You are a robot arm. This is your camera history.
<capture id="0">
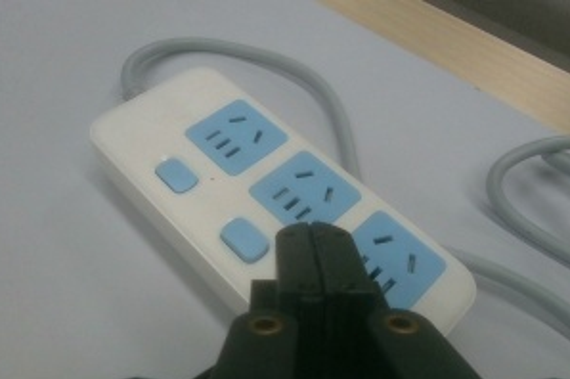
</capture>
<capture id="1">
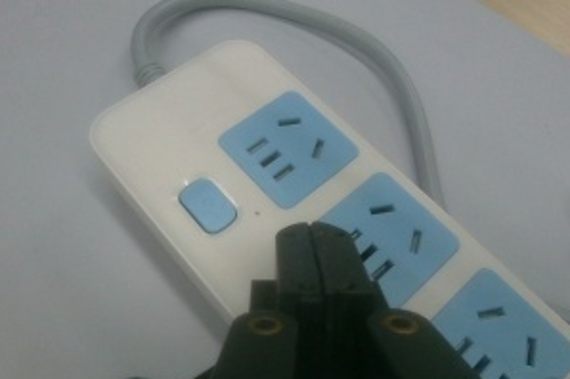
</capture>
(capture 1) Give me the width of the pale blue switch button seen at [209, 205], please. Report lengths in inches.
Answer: 0.5 inches
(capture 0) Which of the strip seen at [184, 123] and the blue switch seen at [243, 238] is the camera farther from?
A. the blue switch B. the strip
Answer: B
